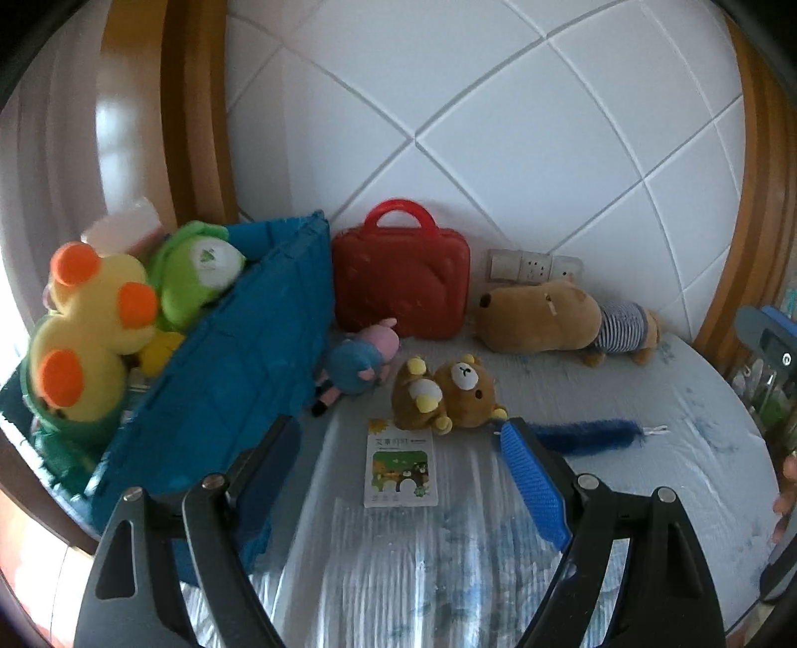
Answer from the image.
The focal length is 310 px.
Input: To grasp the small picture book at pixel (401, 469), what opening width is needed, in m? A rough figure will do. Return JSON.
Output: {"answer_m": 0.10}
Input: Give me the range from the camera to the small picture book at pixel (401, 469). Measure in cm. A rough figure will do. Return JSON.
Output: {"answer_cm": 43}
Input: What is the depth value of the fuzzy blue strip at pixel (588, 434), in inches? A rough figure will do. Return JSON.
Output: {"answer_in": 17}
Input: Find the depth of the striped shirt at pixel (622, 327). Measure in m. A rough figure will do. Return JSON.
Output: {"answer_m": 0.57}
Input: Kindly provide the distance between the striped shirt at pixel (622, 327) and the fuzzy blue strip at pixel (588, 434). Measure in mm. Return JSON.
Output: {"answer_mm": 303}
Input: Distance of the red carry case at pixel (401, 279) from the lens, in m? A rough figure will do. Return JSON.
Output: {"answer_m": 0.59}
